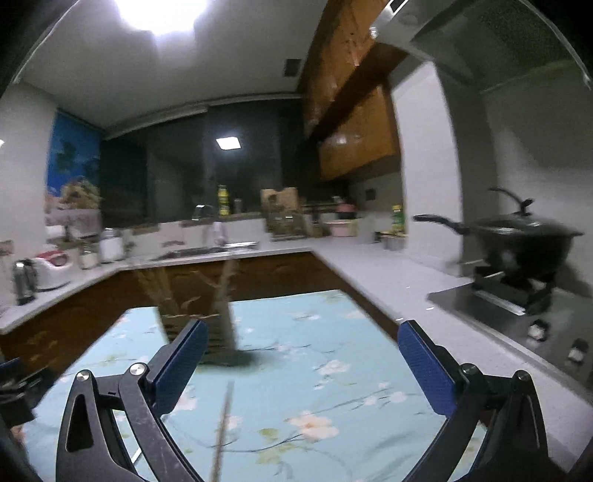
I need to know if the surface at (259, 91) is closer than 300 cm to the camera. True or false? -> true
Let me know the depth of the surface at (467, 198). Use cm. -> 58.3 cm
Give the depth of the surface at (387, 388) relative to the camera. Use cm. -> 31.2 cm
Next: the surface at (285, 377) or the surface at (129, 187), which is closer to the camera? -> the surface at (285, 377)
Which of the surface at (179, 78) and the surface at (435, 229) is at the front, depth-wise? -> the surface at (435, 229)
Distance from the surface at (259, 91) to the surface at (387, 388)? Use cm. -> 243.7 cm
